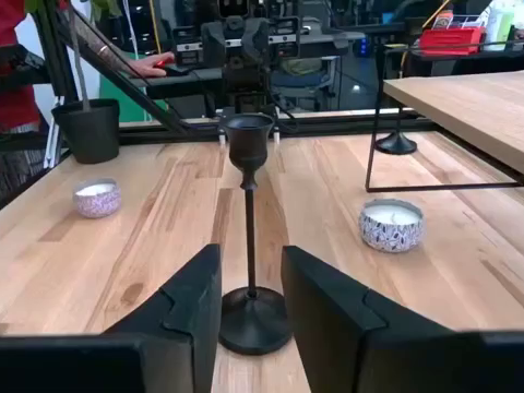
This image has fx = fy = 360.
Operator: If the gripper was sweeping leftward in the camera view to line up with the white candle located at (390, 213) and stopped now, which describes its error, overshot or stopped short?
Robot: Overshot.
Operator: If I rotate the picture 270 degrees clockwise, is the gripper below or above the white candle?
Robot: Below.
